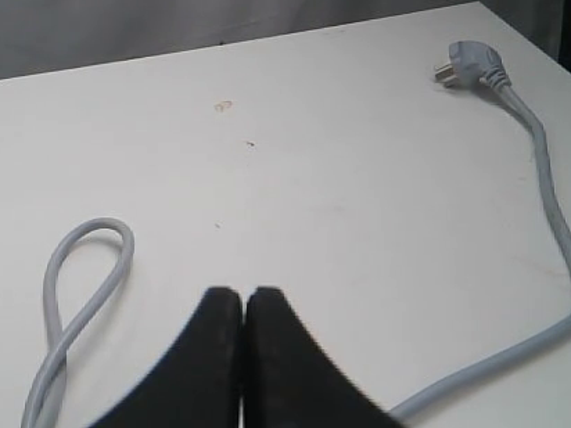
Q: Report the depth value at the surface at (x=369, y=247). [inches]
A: 15.9in
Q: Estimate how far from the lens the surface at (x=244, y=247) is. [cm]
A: 41.1cm
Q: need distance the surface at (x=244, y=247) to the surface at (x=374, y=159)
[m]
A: 0.123m
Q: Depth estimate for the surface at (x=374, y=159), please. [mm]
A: 477mm
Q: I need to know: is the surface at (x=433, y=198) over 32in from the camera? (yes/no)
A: no
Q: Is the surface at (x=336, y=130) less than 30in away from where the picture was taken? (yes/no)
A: yes
